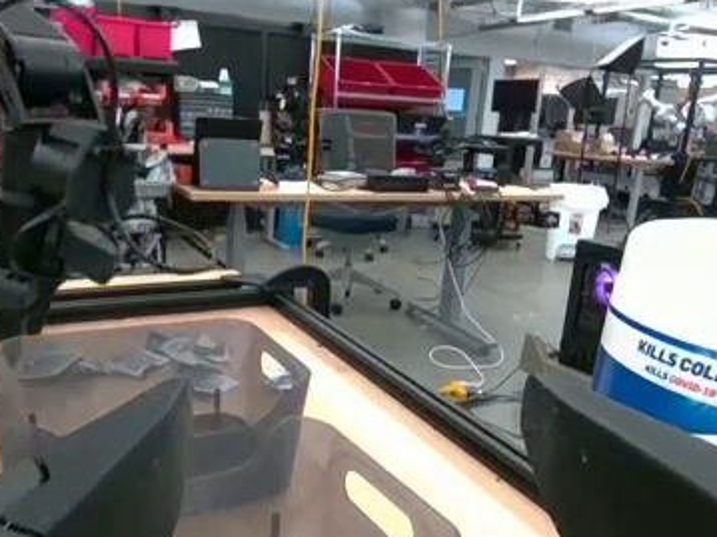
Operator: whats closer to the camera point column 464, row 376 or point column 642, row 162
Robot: Point column 464, row 376.
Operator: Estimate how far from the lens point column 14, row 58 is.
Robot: ~47.2 cm.
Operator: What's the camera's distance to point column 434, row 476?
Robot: ~47.0 cm.
